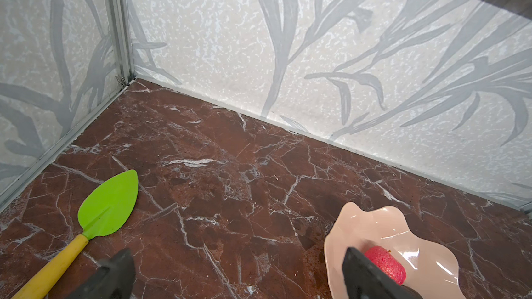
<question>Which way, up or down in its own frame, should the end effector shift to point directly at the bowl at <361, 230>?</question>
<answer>down</answer>
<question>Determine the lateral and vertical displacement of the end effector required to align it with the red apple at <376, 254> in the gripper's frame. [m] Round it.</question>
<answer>right: 0.23 / down: 0.22</answer>
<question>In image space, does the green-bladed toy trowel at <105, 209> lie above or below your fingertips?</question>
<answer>above</answer>
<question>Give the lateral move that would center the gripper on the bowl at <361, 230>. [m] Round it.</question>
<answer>right: 0.23</answer>
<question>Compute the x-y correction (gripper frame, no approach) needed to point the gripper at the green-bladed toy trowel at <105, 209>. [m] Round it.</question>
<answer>left: 0.20 / down: 0.15</answer>
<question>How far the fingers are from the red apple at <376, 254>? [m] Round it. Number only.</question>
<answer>0.35</answer>
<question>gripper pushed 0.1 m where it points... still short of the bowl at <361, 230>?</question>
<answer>yes</answer>
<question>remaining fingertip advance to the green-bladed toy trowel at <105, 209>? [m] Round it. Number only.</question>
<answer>0.19</answer>
